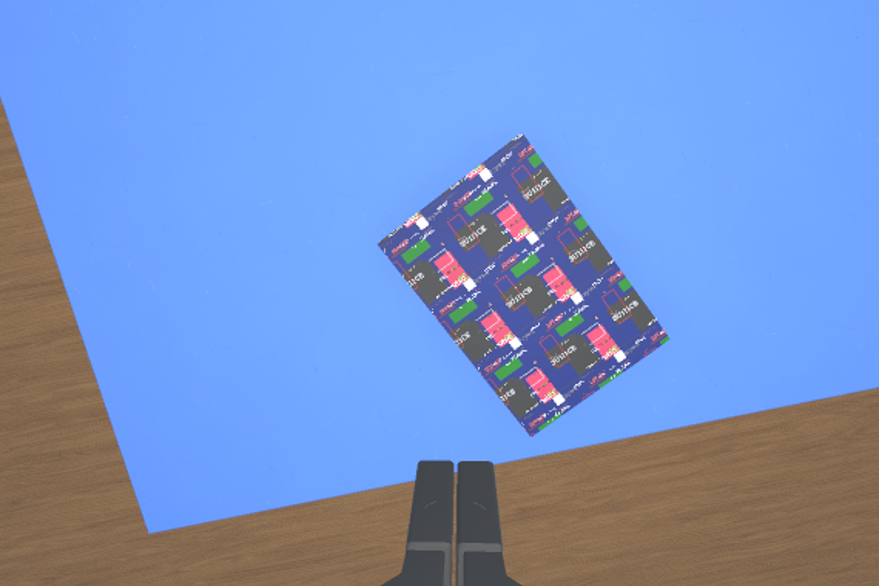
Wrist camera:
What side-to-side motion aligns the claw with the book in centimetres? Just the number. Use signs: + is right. +5.2
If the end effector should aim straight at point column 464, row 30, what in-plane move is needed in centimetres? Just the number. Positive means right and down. (+0.4, -18.3)
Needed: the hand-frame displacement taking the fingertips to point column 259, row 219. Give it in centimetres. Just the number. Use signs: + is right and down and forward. (-15.8, -4.0, +28.8)
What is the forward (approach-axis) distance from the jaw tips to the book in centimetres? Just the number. 27.7
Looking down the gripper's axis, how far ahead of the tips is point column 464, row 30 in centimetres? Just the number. 29.4
